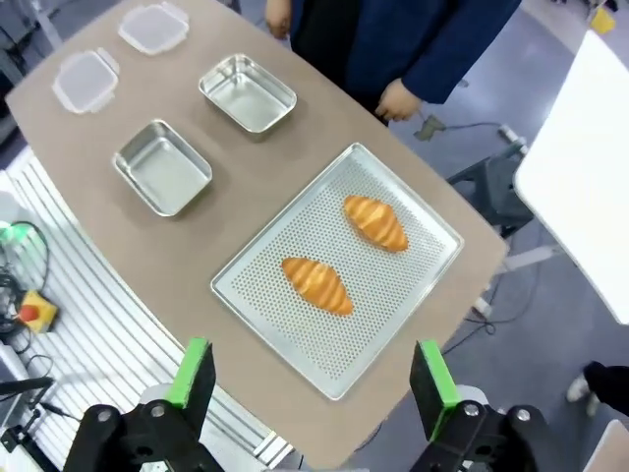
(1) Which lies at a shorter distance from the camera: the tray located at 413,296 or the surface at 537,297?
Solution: tray located at 413,296
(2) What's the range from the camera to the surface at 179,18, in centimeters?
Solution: 73.0
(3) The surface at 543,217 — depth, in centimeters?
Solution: 74.6
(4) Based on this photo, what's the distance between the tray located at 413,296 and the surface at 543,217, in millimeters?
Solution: 417
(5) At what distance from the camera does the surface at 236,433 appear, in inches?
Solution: 26.7
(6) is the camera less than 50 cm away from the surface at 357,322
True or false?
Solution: false
